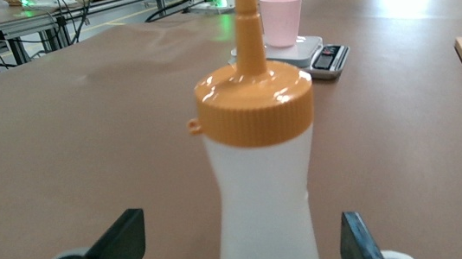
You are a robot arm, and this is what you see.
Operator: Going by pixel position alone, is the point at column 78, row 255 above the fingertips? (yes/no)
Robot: No.
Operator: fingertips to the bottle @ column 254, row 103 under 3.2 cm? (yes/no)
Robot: No.
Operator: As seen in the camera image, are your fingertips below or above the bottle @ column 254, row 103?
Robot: Below.
